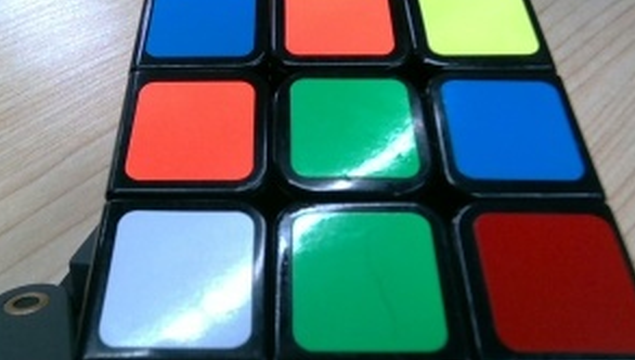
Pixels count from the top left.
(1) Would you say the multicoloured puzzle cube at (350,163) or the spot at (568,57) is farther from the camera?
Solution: Between the multicoloured puzzle cube at (350,163) and the spot at (568,57), the one lying at greater depth is the spot at (568,57).
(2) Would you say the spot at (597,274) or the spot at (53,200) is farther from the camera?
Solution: Between the spot at (597,274) and the spot at (53,200), the one lying at greater depth is the spot at (53,200).
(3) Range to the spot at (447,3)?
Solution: The spot at (447,3) sits 0.07 m from the camera.
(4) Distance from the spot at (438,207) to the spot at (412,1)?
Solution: Measured point to point, the spot at (412,1) and the spot at (438,207) are 0.03 m apart.
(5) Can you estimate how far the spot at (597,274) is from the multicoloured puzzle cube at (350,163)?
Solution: Between the multicoloured puzzle cube at (350,163) and the spot at (597,274), the distance is 0.03 m.
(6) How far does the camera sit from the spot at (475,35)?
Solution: The estimated depth of the spot at (475,35) from the camera is 0.07 m.
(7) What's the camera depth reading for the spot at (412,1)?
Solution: Seen from the camera, the spot at (412,1) lies at a depth of 0.07 m.
